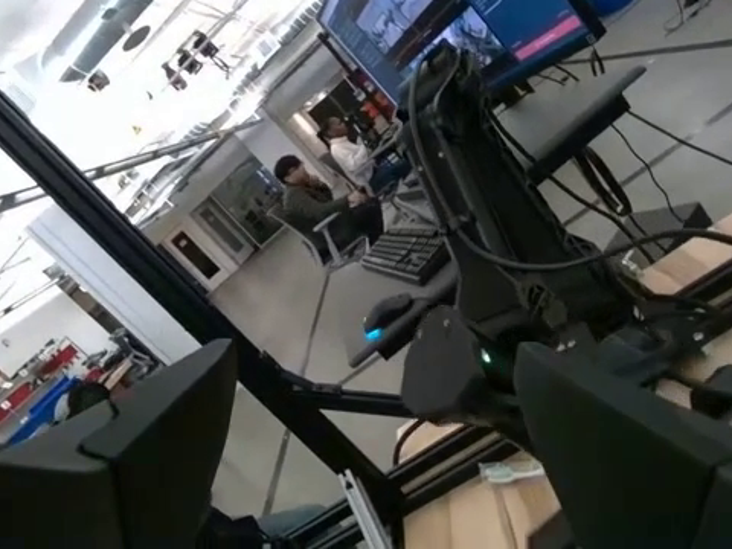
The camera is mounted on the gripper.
For my depth test, please say which of the surface at column 202, row 48 and the surface at column 285, row 255 is the farther object.
Answer: surface at column 285, row 255
For my depth test, please say which of the surface at column 282, row 491 and the surface at column 235, row 61 is the farther object.
Answer: surface at column 235, row 61
For my depth test, please say which of the surface at column 80, row 298 and the surface at column 330, row 348 is the farther object.
Answer: surface at column 80, row 298
The surface at column 298, row 284: more than 30 ft from the lens or not?
Answer: No.
Length of the straight line joining the surface at column 80, row 298 and the surface at column 330, row 348? Answer in feet.
Answer: 7.9
